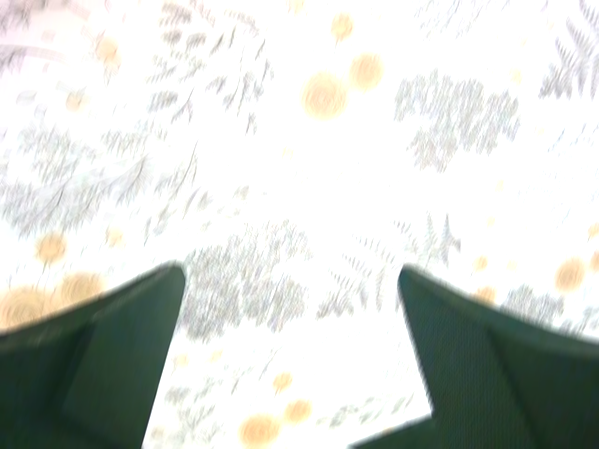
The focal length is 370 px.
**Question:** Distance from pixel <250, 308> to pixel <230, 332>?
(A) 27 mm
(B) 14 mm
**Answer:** A

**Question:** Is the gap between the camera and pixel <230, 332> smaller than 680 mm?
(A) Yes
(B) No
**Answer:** A

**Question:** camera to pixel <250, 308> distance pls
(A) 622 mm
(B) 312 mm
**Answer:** B

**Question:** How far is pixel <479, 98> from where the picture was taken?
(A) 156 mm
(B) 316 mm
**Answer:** B

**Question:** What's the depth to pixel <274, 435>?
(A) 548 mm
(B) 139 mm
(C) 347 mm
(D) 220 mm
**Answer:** C

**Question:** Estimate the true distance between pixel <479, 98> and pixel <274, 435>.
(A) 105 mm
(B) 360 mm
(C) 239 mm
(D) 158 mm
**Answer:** B

